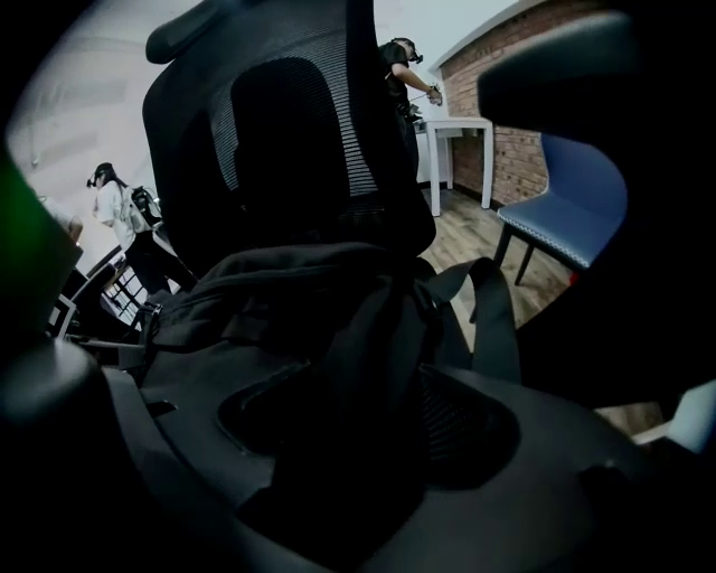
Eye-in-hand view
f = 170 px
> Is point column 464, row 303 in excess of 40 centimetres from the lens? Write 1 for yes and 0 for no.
1
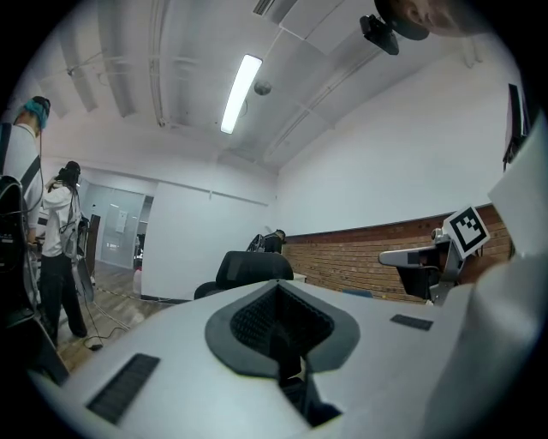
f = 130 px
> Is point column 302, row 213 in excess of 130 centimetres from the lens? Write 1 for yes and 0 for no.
1
